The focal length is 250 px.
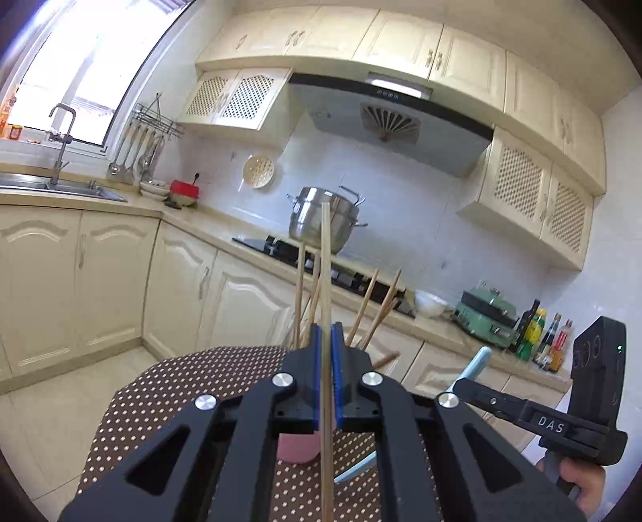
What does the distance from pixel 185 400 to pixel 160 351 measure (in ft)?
3.475

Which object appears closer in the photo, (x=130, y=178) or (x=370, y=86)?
(x=370, y=86)

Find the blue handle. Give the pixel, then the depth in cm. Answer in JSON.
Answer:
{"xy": [480, 357], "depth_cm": 16.4}

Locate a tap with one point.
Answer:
(61,139)

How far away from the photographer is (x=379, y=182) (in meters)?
1.260

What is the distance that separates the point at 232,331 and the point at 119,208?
689mm

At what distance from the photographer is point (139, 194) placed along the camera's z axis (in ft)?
3.796

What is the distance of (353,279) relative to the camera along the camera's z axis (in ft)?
3.487

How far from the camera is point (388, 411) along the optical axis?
2.46 inches

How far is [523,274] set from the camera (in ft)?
3.526

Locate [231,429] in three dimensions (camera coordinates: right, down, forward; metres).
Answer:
(-0.029, 0.051, 0.062)

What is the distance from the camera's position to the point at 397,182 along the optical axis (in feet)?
4.054

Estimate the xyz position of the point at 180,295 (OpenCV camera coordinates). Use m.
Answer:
(-0.616, 0.116, 0.941)

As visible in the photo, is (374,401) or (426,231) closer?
(374,401)

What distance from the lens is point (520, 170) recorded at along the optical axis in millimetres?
794

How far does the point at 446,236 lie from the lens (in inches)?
46.69

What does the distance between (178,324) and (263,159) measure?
1.051 meters

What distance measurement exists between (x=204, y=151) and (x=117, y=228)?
105.3 cm

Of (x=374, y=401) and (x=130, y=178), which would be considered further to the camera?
(x=130, y=178)

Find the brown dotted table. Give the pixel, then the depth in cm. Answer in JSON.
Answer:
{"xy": [181, 382], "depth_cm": 26.3}

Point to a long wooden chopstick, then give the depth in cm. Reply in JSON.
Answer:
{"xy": [326, 261], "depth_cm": 14.4}
